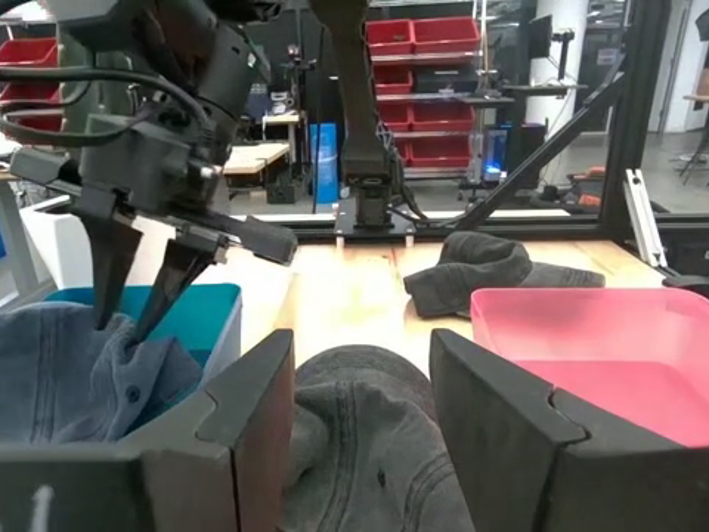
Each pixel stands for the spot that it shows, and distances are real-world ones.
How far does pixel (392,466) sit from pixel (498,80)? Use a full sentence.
distance from pixel (498,80) to pixel (392,466) is roughly 3719 millimeters

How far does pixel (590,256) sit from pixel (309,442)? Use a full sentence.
distance from pixel (309,442) to pixel (590,256) is roughly 581 millimeters

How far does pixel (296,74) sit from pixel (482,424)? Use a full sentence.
distance from pixel (482,424) to pixel (296,74) is roughly 3683 millimeters

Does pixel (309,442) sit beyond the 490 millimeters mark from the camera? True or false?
false

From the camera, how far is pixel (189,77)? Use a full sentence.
From the look of it, pixel (189,77) is 288 millimeters from the camera.

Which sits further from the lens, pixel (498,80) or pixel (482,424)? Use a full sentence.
Looking at pixel (482,424) and pixel (498,80), the one further back is pixel (498,80).

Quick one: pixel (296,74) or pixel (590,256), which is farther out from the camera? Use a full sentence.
Comparing pixel (590,256) with pixel (296,74), the object at greater depth is pixel (296,74).

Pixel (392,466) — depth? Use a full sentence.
Pixel (392,466) is at a depth of 268 millimeters.

